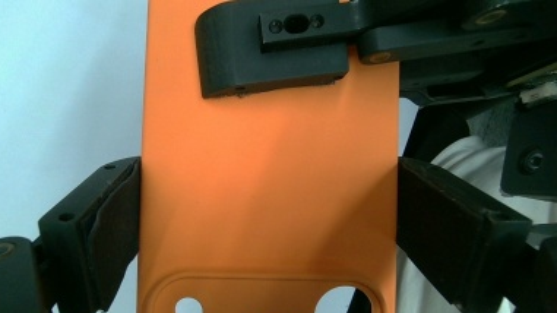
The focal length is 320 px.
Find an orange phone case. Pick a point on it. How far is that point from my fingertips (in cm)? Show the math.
Where the fingertips would meet: pixel (275, 193), depth ~ 11.2 cm
Orange phone case: pixel (269, 177), depth ~ 8.5 cm
Ahead = object depth - fingertip depth = 8.5 - 11.2 = -2.7 cm
Right of the fingertips ~ -0.4 cm
Down from the fingertips ~ -0.6 cm
Straight-line distance = sqrt(ahead**2 + right**2 + down**2) = sqrt((-2.7)**2 + (-0.4)**2 + (-0.6)**2) = 2.8 cm
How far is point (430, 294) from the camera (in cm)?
24.4
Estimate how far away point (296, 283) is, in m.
0.087
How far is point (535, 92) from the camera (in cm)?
11.3
